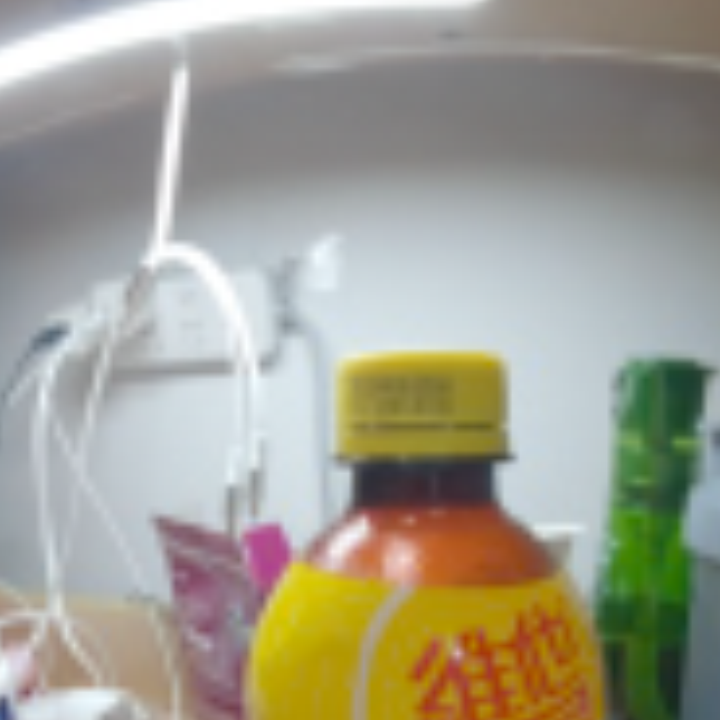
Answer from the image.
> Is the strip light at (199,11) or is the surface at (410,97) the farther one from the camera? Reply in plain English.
Checking the strip light at (199,11) against the surface at (410,97), the farther from the camera turns out to be the surface at (410,97).
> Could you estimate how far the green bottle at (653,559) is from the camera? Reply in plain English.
From where the picture was taken, the green bottle at (653,559) is about 30.7cm away.
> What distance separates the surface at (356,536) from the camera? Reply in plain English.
The image puts the surface at (356,536) at a depth of 8.6cm.
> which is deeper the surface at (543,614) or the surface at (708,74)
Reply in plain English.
Between the surface at (708,74) and the surface at (543,614), the one that lies farther from the camera is the surface at (708,74).
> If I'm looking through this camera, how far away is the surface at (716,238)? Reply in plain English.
The camera is separated from the surface at (716,238) by 49.8cm.
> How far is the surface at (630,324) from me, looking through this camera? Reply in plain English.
Along the camera's viewing axis, the surface at (630,324) is 51.2cm out.
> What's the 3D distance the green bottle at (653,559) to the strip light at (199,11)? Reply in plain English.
Straight-line distance, the green bottle at (653,559) to the strip light at (199,11): 38.6cm.
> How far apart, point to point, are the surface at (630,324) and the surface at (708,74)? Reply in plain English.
The vector from the surface at (630,324) to the surface at (708,74) has a length of 24.8cm.
